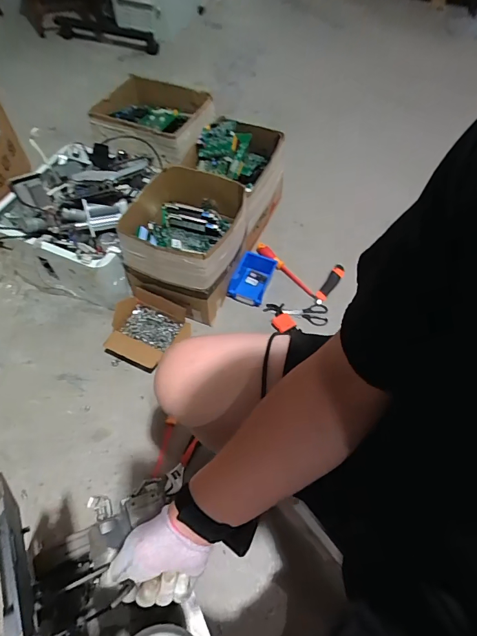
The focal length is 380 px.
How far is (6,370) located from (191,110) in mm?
905

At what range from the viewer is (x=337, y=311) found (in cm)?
110.1

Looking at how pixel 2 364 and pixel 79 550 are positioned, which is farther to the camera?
pixel 2 364

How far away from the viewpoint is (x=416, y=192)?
211.8 cm

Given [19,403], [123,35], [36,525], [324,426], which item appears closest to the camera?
[324,426]

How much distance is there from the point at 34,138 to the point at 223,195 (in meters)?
0.581

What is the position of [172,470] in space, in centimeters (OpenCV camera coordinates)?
(-15.0, 34.8, 86.7)

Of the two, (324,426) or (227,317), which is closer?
(324,426)

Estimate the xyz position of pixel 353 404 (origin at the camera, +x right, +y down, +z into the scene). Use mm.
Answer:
(117, 88, 385)

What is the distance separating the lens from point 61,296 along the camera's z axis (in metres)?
1.116

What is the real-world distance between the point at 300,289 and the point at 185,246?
15.10 inches

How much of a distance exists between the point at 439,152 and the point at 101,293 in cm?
219.2

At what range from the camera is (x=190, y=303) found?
101.2 centimetres

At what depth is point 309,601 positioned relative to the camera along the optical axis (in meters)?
0.738

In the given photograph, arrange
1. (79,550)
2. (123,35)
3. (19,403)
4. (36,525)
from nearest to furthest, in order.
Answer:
(79,550) < (36,525) < (19,403) < (123,35)

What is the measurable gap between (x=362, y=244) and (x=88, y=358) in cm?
167.8

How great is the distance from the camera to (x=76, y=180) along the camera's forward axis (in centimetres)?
94.2

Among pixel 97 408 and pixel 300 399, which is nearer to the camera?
pixel 300 399

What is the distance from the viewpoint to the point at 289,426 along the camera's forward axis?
15.99 inches

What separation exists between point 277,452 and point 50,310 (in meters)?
0.921

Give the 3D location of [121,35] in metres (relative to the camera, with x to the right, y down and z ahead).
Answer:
(-0.496, -1.201, 1.612)

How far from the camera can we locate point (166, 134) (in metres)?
1.031

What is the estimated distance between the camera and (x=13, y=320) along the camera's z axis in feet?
3.556
